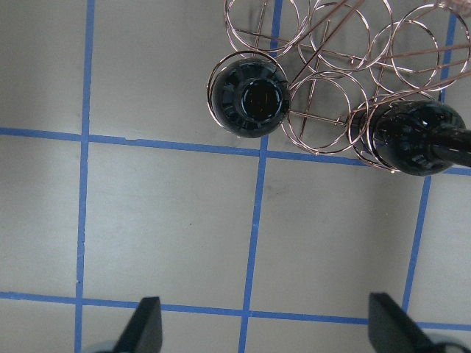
what sideways move puts the gripper in line with the bottle at 251,93? Answer in centimetres. Answer in a sentence. The lateral move that lines the hand up with the bottle at 251,93 is 0.4 centimeters left.
How far from the camera would you say the bottle at 251,93 is? Answer in centimetres. Answer in a sentence. The bottle at 251,93 lies at roughly 20.6 centimeters from the camera.
Report the bottle at 251,93's offset above or below the gripper's aim line in the gripper frame. Answer in centimetres. Answer in a sentence. In gripper coordinates, the vertical delta from the gripper's pointing axis to the bottle at 251,93 is 10.4 centimeters up.
